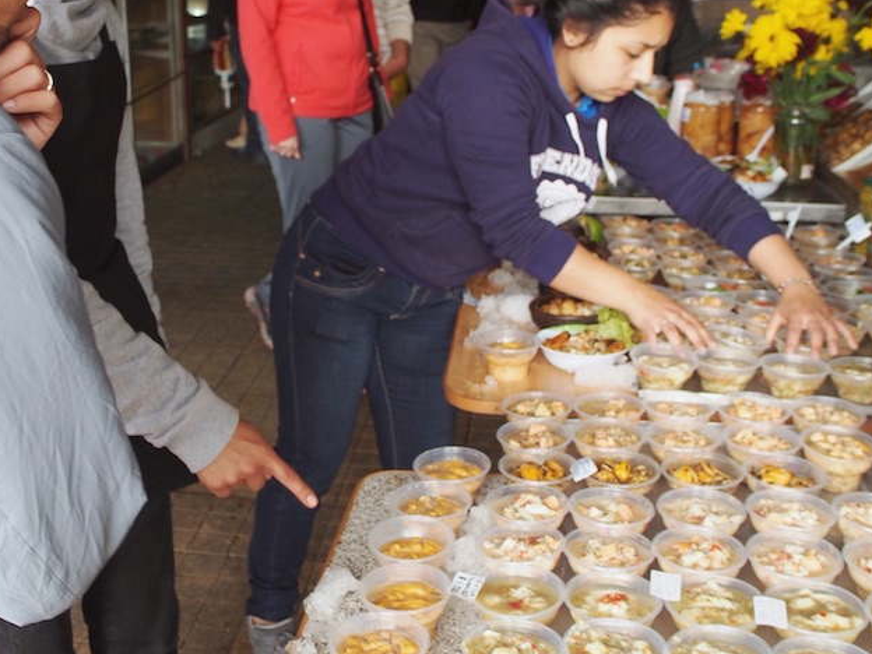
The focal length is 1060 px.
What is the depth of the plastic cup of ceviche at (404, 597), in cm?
170.9
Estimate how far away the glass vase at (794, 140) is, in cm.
366.8
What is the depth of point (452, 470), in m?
2.082
